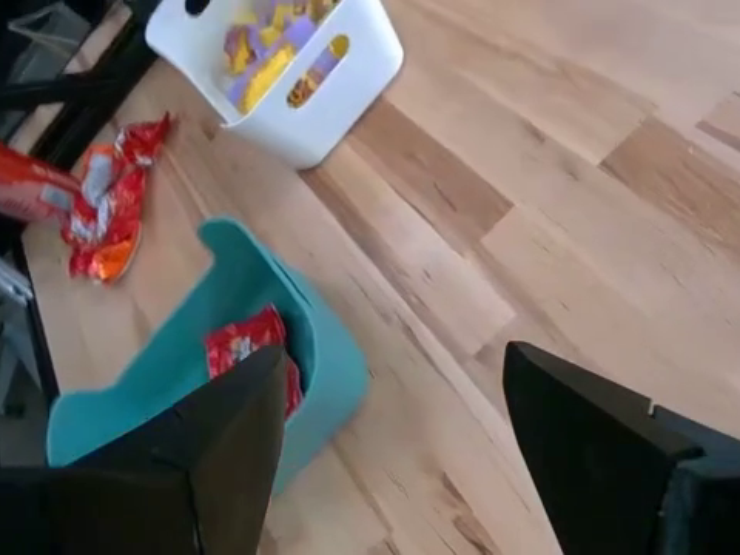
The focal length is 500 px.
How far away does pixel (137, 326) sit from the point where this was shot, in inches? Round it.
17 in
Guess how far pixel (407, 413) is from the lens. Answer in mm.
295 mm
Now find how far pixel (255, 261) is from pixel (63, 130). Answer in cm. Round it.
42 cm
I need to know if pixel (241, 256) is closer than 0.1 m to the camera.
no
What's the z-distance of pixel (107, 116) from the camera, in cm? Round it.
57 cm
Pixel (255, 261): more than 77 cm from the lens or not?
no
